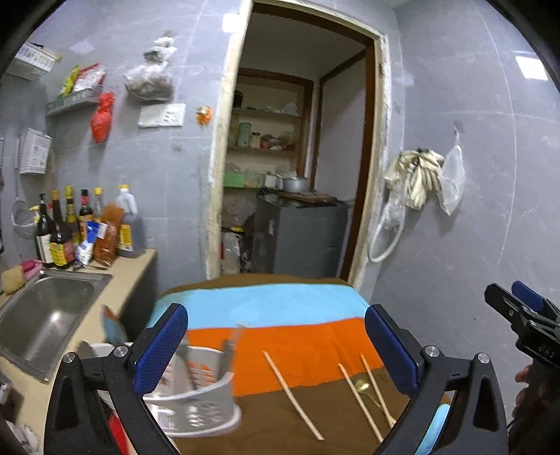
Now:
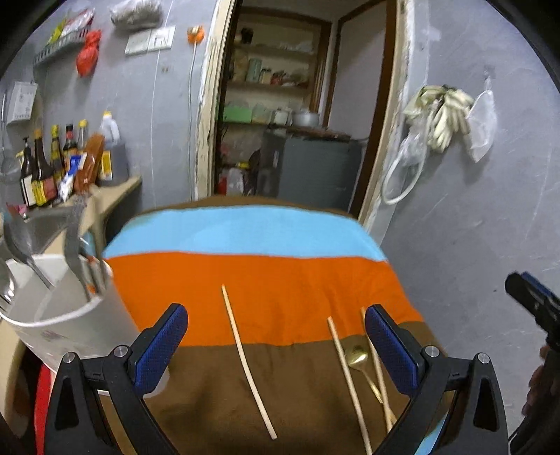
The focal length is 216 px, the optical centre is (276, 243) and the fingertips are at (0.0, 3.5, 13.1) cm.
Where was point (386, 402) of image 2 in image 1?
[386, 411]
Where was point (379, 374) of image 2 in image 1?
[379, 394]
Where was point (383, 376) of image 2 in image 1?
[382, 393]
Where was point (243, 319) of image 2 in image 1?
[283, 372]
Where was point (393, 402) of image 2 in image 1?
[392, 409]
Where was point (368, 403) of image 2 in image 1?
[375, 413]
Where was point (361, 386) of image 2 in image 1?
[368, 403]
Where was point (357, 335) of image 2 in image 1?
[360, 373]
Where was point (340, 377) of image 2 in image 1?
[354, 401]
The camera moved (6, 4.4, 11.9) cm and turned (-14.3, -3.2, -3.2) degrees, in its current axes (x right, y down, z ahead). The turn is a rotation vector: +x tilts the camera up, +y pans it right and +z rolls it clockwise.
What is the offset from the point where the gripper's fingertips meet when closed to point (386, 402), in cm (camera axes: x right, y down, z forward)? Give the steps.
Same point in image 1: (386, 411)
Lens distortion: too large to triangulate
Depth ≈ 15.8 cm
Right of the camera ≈ 11.5 cm
Down from the camera ≈ 16.6 cm
Offset = (right, down, depth) − fingertips = (11.5, 16.6, 15.8) − (0.0, 3.5, 13.1) = (11.5, 13.1, 2.7) cm
Would the fingertips close on that exact spot? no
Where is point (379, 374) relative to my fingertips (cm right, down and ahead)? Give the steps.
Same point in image 1: (379, 394)
Lens distortion: too large to triangulate
Depth ≈ 18.7 cm
Right of the camera ≈ 11.4 cm
Down from the camera ≈ 14.4 cm
Offset = (right, down, depth) − fingertips = (11.4, 14.4, 18.7) − (0.0, 3.5, 13.1) = (11.4, 10.9, 5.6) cm
Would the fingertips close on that exact spot? no
